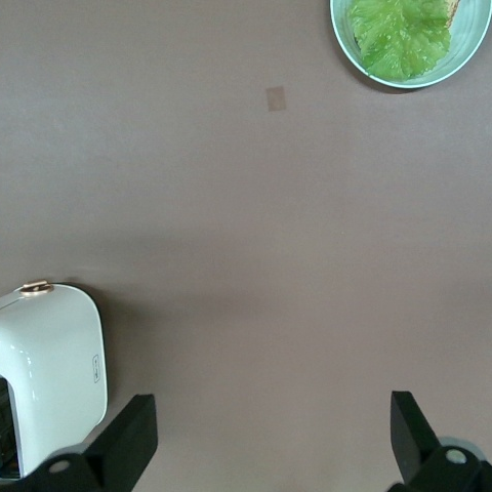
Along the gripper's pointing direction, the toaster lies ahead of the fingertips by 11.1 inches.
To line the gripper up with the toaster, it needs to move 11.6 inches left.
